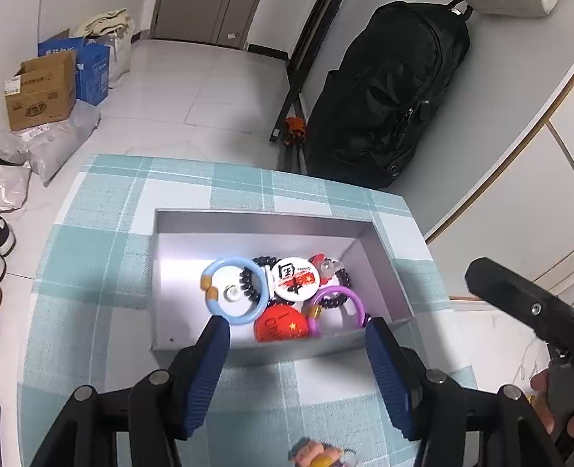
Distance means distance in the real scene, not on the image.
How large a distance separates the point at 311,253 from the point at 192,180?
151 mm

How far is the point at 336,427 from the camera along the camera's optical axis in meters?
0.172

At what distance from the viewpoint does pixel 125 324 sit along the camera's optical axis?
173 millimetres

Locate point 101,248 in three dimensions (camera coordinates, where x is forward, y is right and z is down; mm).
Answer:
(201, -162, 10)

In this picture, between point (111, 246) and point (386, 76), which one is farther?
point (386, 76)

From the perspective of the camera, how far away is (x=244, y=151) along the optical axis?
106.0cm

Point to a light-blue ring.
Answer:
(233, 290)

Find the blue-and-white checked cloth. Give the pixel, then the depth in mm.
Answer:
(94, 272), 186 mm

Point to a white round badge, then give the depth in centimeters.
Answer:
(293, 281), 22.9 centimeters

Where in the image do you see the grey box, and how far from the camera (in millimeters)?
[377, 258], 229 millimeters

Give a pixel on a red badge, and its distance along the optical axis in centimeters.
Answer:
[280,326], 20.6 centimeters

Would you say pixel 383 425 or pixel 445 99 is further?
pixel 445 99

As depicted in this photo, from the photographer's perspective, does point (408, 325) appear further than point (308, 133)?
No

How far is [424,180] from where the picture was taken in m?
0.478

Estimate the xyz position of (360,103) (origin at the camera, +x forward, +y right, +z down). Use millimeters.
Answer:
(433, 126, -229)

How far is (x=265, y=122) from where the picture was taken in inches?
49.59

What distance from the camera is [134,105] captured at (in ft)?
3.431

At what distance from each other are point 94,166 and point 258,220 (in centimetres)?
21.1

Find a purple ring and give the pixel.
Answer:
[338, 305]

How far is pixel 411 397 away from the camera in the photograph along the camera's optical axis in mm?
62

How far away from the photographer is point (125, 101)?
1046 mm

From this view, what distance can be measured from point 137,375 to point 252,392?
8.4 centimetres
